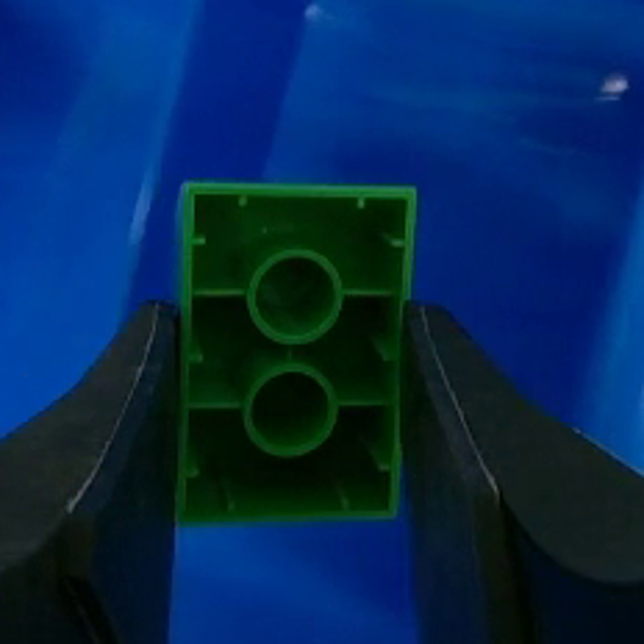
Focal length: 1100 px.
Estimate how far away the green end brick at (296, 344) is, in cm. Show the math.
Real size ~ 4.5 cm
Endpoints: (295, 521), (298, 188)
Size in the image = sqrt((298 - 295)**2 + (521 - 188)**2) = 333 px
Depth = focal length * real size / size in the image = 1100 * 4.5 / 333 = 14.9 cm
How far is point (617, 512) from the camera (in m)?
0.072
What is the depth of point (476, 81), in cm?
22.9
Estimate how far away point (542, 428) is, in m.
0.094
